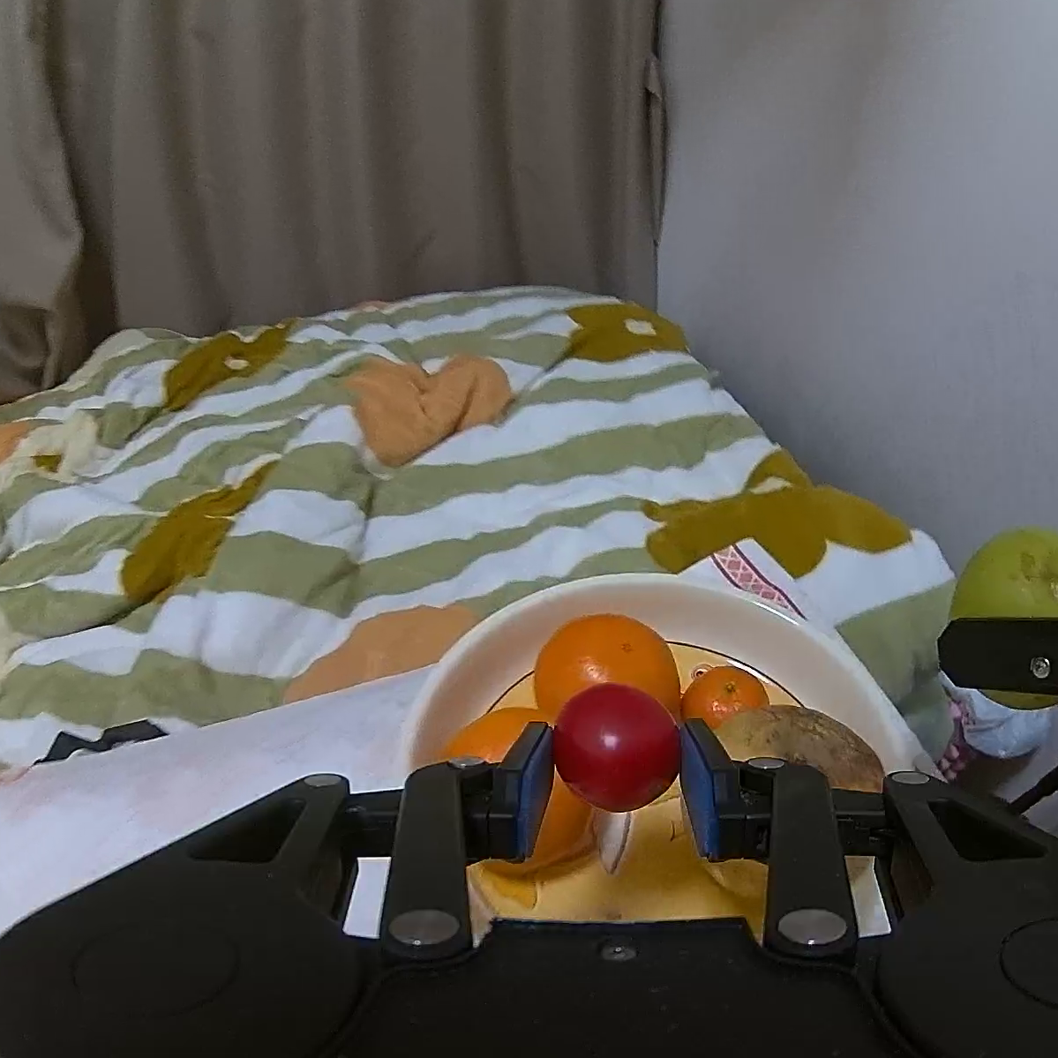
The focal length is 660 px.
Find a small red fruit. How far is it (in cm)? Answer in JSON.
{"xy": [615, 746], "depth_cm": 14.1}
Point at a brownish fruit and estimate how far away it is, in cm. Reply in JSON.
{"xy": [806, 744], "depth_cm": 21.0}
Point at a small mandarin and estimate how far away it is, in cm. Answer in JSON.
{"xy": [725, 694], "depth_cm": 25.9}
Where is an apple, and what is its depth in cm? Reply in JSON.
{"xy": [1028, 581], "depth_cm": 15.2}
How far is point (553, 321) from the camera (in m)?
0.962
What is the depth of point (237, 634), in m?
0.486
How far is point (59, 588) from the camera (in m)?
0.523
